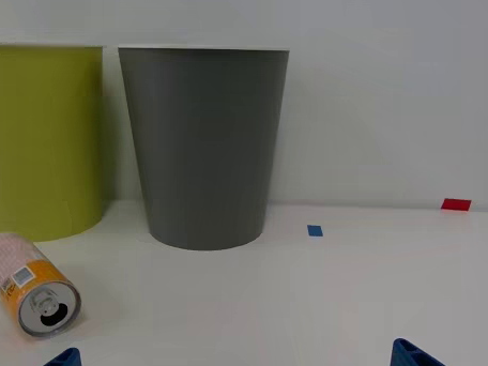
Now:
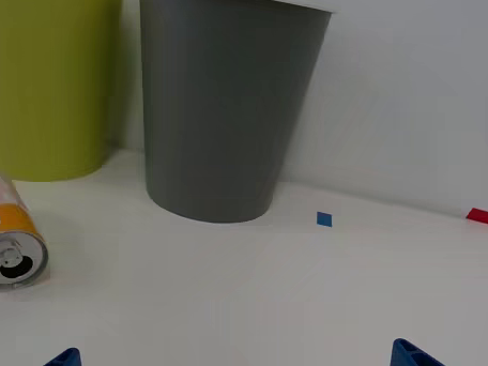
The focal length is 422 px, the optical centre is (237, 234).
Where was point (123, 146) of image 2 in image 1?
[119, 197]
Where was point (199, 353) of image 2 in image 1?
[229, 360]
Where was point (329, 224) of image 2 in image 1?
[319, 234]
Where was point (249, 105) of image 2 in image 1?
[231, 141]
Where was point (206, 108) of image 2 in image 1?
[194, 150]
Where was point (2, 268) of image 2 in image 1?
[42, 317]
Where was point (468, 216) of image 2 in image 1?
[442, 207]
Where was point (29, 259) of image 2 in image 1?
[64, 306]
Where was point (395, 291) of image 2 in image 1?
[389, 281]
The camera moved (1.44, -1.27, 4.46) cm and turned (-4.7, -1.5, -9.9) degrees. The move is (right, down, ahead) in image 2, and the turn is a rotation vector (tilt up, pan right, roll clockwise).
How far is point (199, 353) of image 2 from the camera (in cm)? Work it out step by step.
Match in image 1: (229, 360)
Lens distortion: small
Corrected for the turn = (229, 360) rotated by (4.7, 1.5, 9.9) degrees = (222, 321)
Shift in y = 321 − 353 = -32 px
Pixels from centre = 321 − 234 = 87 px
Depth = (focal length × move down − pixels from centre × move ahead) ÷ shift = (422 × (-1.27) − 87 × 4.46) ÷ (-32) = (-535.94 − 388.02) ÷ (-32) = -923.96 ÷ (-32) = 28.9 cm
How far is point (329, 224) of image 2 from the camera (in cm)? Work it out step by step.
Match in image 1: (319, 234)
Lens distortion: small
Corrected for the turn = (319, 234) rotated by (4.7, 1.5, 9.9) degrees = (332, 215)
Shift in y = 215 − 224 = -9 px, too small to triangulate
Depth by eye ≈ 52.1 cm
